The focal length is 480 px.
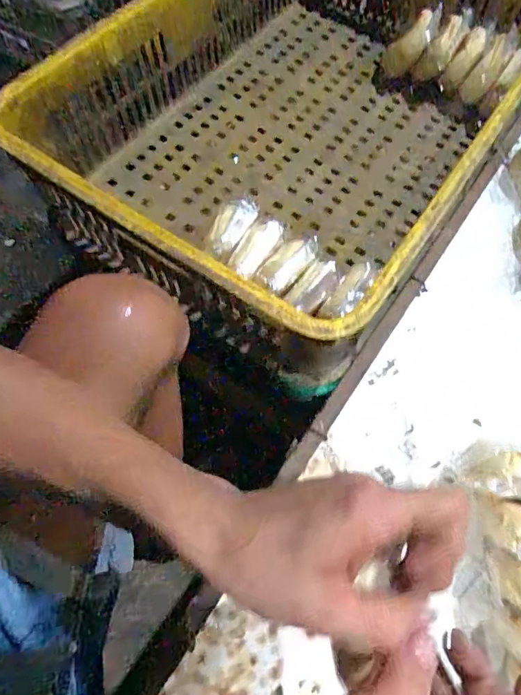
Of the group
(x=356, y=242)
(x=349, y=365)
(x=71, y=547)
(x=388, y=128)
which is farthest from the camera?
(x=388, y=128)

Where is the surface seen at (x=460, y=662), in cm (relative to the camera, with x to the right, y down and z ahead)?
(10.6, 16.5, 24.2)

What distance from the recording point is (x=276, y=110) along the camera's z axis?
66.0cm

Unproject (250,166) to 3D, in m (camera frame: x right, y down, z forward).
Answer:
(-0.009, -0.236, 0.629)

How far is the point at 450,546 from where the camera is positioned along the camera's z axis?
0.664 feet

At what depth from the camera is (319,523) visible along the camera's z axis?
8.31 inches

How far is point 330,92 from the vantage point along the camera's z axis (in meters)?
0.667

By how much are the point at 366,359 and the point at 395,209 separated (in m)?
0.231

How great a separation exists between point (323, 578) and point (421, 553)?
0.147ft

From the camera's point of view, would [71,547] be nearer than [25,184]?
Yes

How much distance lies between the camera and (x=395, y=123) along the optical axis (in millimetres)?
641

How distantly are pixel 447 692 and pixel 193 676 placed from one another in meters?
0.230

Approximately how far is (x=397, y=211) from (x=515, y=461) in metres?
0.355

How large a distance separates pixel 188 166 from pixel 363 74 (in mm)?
283

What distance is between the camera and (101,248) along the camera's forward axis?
21.98 inches

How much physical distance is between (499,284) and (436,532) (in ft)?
1.356

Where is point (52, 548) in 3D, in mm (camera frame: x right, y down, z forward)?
(-154, 151, 378)

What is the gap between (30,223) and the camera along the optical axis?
0.549m

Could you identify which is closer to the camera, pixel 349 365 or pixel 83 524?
pixel 83 524

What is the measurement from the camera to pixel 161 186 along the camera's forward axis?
0.621 m

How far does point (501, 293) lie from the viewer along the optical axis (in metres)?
0.525

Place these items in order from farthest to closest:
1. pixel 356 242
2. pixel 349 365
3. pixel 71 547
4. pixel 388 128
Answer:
pixel 388 128
pixel 356 242
pixel 349 365
pixel 71 547
